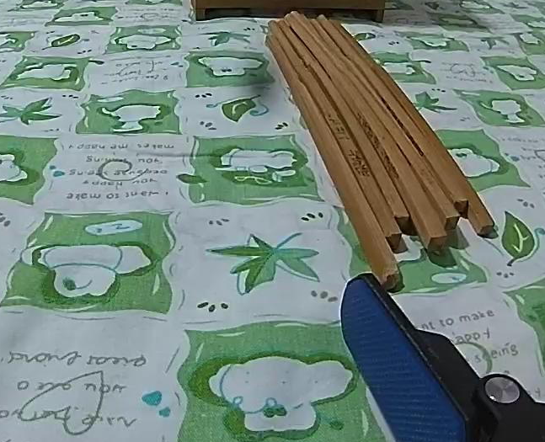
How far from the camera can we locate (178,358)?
0.383 ft

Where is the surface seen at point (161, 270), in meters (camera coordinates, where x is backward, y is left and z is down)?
(-0.139, 0.030, 0.014)

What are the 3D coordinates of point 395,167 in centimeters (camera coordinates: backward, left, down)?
(-18.2, -4.5, -1.8)

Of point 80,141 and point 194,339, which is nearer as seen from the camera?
point 194,339

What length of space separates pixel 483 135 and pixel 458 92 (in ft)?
0.153

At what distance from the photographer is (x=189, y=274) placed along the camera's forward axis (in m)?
0.140

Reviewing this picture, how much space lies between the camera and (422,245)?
16.4 centimetres

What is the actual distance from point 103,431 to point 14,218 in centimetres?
8.1

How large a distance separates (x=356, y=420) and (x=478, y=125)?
168mm

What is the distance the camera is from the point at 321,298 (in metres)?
0.138

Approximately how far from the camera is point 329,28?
12.05 inches

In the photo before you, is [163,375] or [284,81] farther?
[284,81]

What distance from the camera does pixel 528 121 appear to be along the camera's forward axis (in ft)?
0.783

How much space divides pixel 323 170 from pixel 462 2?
32.2 cm

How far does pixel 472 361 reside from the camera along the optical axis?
12.3 cm

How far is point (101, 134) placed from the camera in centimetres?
19.9

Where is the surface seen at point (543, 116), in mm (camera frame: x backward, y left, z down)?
(-246, -148, -47)

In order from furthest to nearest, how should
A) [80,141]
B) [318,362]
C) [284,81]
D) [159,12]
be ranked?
1. [159,12]
2. [284,81]
3. [80,141]
4. [318,362]

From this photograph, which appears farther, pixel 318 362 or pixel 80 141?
pixel 80 141

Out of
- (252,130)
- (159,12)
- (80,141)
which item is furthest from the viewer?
(159,12)

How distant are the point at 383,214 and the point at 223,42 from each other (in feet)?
0.558

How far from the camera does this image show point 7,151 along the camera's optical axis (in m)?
0.176
